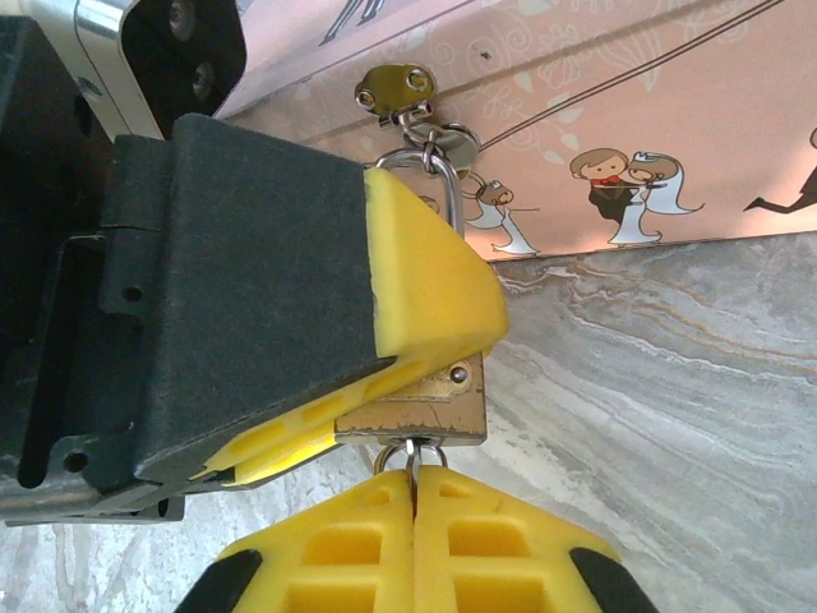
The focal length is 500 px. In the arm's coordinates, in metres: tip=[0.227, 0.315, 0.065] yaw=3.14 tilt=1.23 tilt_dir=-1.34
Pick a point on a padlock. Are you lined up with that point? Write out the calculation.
Padlock: pixel (415, 405)
Where the gripper would land if lowered straight down: (416, 495)
Gap right in the picture: about 0.006 m
Gap up in the picture: about 0.012 m
Picture right, in the arm's axes = (cos(yaw), sin(yaw)) = (cos(3.14), sin(3.14)) = (-1.000, 0.002)
Picture up, in the arm's axes = (-sin(yaw), cos(yaw)) = (-0.002, -1.000)
Move = gap right * picture right + gap up * picture up = 0.006 * (-1.000, 0.002) + 0.012 * (-0.002, -1.000) = (-0.006, -0.012) m
Goal = tip + move = (0.227, 0.315) + (-0.006, -0.012) = (0.221, 0.303) m
Distance to move = sqrt((-0.006)^2 + (-0.012)^2) = 0.013 m
Lined up (within 0.02 m)? 0.013 < 0.02, so yes
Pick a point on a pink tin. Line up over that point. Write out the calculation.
Pink tin: pixel (614, 88)
Where the gripper would land if lowered straight down: (416, 495)
Gap right in the picture: about 0.059 m
Gap up in the picture: about 0.069 m
Picture right, in the arm's axes = (cos(yaw), sin(yaw)) = (cos(3.14), sin(3.14)) = (-1.000, 0.002)
Picture up, in the arm's axes = (-sin(yaw), cos(yaw)) = (-0.002, -1.000)
Move = gap right * picture right + gap up * picture up = 0.059 * (-1.000, 0.002) + 0.069 * (-0.002, -1.000) = (-0.059, -0.069) m
Goal = tip + move = (0.227, 0.315) + (-0.059, -0.069) = (0.168, 0.246) m
Distance to move = sqrt((-0.059)^2 + (-0.069)^2) = 0.091 m
Lined up already (within 0.02 m)? 0.091 >= 0.02, so no
